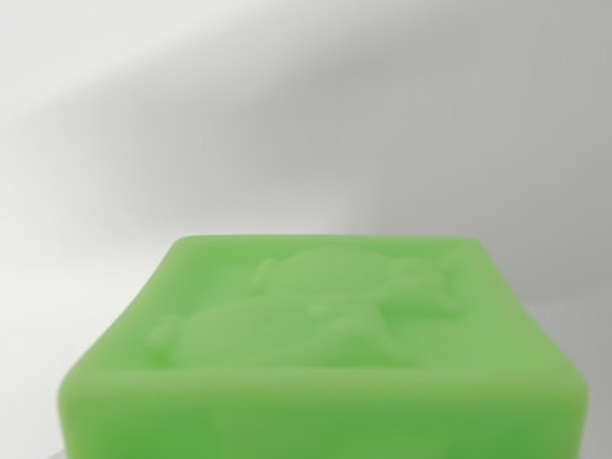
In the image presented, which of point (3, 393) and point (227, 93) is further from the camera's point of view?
point (3, 393)

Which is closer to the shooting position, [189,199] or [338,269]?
[338,269]

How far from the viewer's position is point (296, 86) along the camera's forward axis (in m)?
0.160

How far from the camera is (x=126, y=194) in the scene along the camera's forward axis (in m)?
0.170

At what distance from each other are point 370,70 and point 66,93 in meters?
0.077

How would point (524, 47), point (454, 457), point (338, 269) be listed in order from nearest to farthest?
point (454, 457), point (338, 269), point (524, 47)

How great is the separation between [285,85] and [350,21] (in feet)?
0.072

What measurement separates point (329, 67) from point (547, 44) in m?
0.054

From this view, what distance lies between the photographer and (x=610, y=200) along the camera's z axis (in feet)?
0.530

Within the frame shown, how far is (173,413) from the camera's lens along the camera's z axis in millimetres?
68

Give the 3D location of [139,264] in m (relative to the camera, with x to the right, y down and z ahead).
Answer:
(-0.045, 0.010, 0.174)

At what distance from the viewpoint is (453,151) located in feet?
0.529

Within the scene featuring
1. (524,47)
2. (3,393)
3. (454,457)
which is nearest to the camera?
(454,457)

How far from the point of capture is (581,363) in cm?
17.3

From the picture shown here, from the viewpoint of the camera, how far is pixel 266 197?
0.549 feet

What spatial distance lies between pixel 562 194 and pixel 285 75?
0.078m

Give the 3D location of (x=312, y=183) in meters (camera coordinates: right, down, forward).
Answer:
(0.002, -0.012, 0.166)

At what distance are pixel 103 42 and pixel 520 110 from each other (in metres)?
0.105

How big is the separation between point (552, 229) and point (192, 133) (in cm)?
9.8

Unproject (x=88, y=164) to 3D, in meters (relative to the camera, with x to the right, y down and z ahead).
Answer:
(-0.057, -0.017, 0.168)

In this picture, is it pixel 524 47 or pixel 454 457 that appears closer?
pixel 454 457

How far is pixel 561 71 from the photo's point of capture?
0.508ft

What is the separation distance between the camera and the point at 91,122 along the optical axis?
166mm
